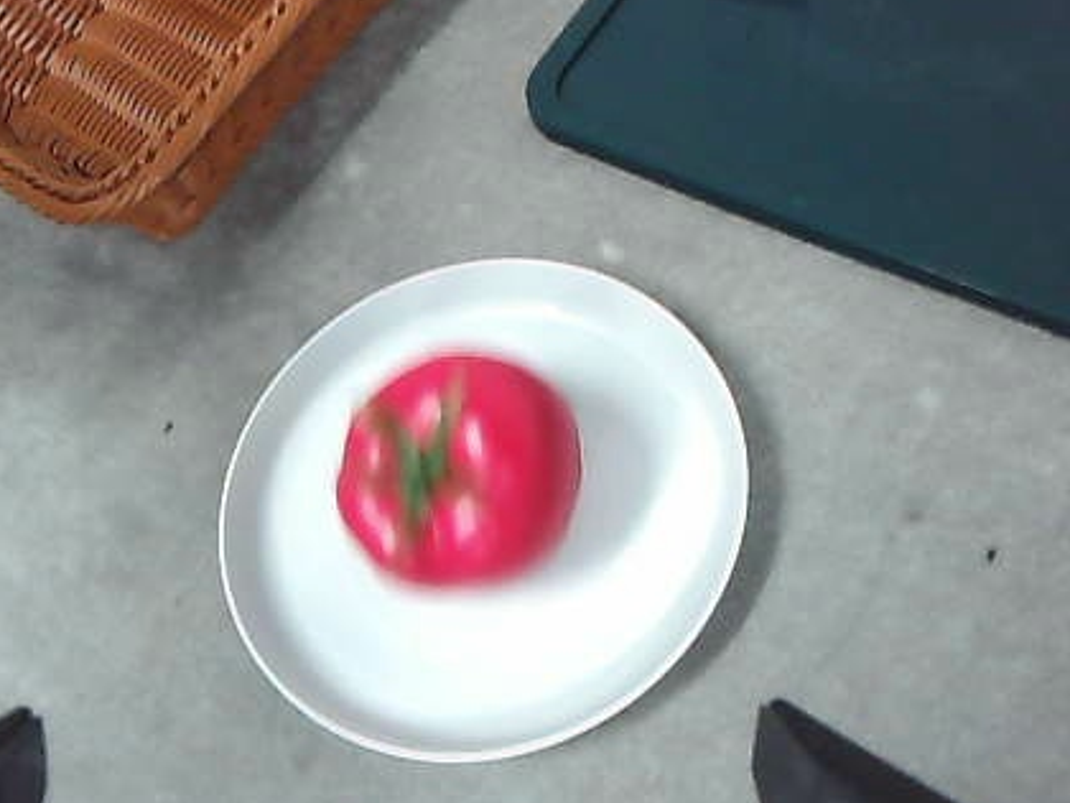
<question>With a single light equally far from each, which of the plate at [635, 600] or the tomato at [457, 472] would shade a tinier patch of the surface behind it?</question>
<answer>the tomato</answer>
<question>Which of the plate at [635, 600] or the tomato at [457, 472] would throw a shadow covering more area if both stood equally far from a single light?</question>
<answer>the plate</answer>
